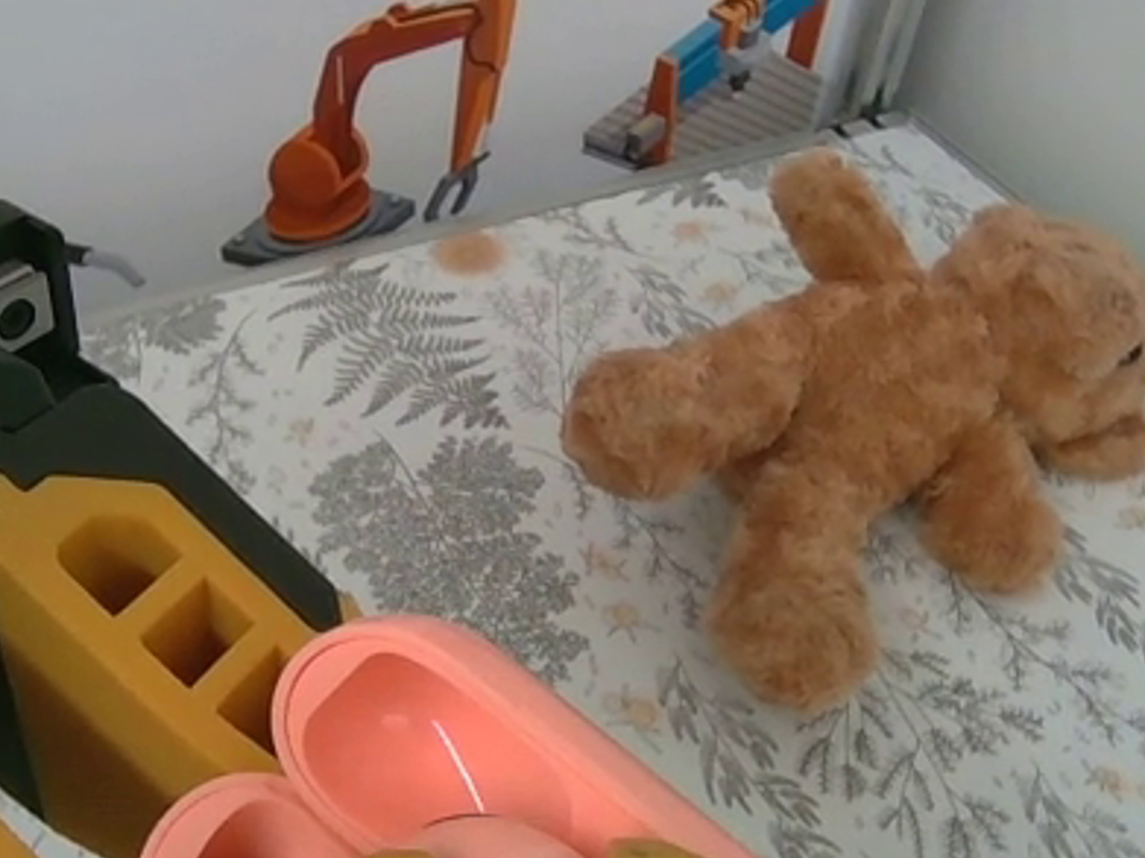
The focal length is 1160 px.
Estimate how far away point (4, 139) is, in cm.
59.1
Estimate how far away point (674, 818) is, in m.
0.10
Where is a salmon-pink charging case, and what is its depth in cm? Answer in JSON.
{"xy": [408, 724], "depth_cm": 10.6}
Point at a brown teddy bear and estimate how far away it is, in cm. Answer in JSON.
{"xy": [897, 382], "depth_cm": 48.9}
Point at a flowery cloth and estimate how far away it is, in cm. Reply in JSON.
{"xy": [1143, 792], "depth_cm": 44.5}
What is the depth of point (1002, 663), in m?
0.48
